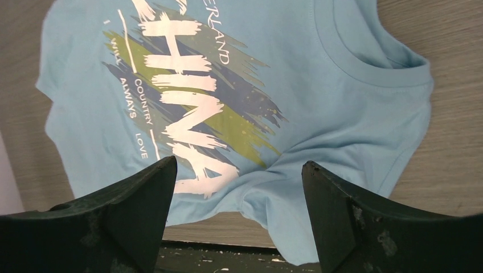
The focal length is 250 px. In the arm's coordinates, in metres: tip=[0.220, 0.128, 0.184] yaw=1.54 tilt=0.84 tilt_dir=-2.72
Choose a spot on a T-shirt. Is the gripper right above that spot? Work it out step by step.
T-shirt: pixel (252, 86)
Going straight down, the gripper lands at: (301, 132)
Gap right in the picture ≈ -0.063 m
Gap up in the picture ≈ 0.056 m
Picture right, in the arm's axes = (cos(yaw), sin(yaw)) = (cos(1.54), sin(1.54)) = (0.031, 1.000)
Picture up, in the arm's axes = (-sin(yaw), cos(yaw)) = (-1.000, 0.031)
Move = gap right × picture right + gap up × picture up = -0.063 × (0.031, 1.000) + 0.056 × (-1.000, 0.031) = (-0.058, -0.061) m
Goal = tip + move = (0.220, 0.128) + (-0.058, -0.061) = (0.162, 0.067) m
Distance to move = √((-0.058)² + (-0.061)²) = 0.084 m
Lined up (within 0.02 m)? 0.084 ≥ 0.02, so no
